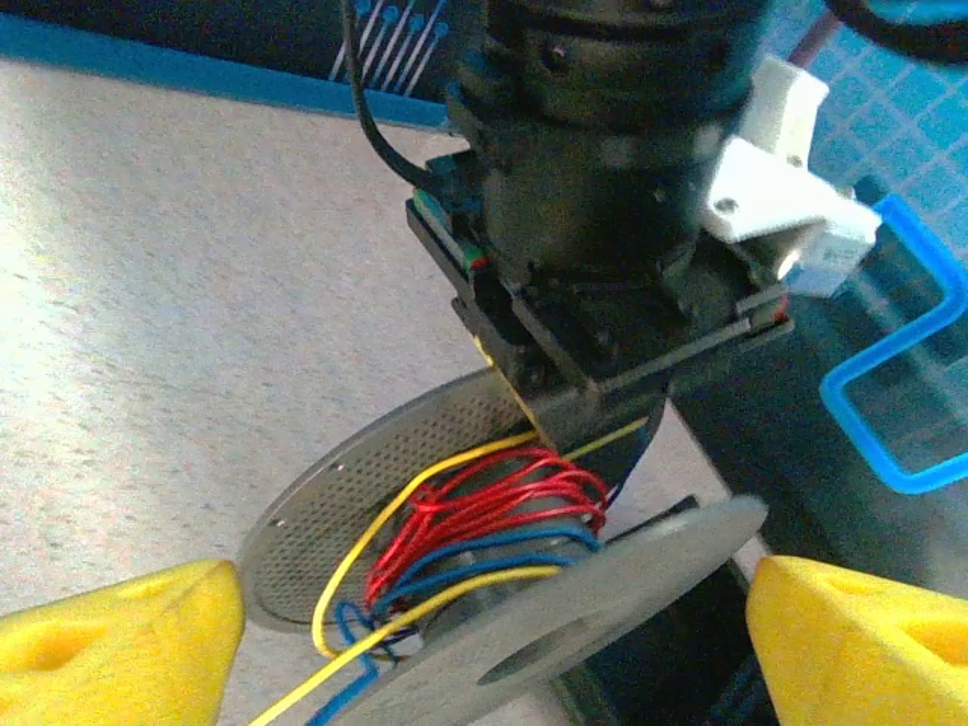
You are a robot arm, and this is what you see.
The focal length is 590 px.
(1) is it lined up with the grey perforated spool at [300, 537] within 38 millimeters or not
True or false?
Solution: False.
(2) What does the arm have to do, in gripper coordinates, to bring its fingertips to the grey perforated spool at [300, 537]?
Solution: Left 64 millimeters, down 65 millimeters, forward 83 millimeters.
